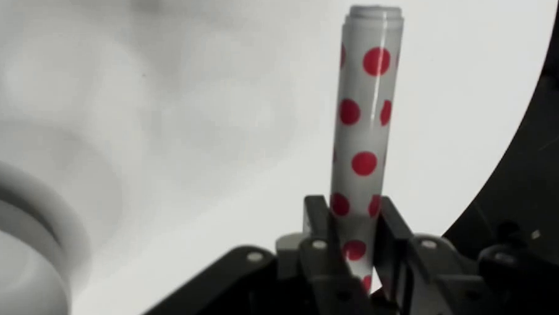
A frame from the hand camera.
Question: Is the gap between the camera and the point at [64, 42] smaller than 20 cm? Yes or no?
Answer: no

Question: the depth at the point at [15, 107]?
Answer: 31.0 cm

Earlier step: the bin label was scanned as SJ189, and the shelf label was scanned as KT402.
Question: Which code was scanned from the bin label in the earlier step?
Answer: The bin label was scanned as SJ189.

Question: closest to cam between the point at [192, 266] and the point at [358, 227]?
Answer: the point at [358, 227]

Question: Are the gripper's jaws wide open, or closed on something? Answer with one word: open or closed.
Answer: Closed

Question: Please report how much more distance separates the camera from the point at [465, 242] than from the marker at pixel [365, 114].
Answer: 153.1 cm

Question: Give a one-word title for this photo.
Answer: Grasped

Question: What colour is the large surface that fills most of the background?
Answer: The large background surface is white.

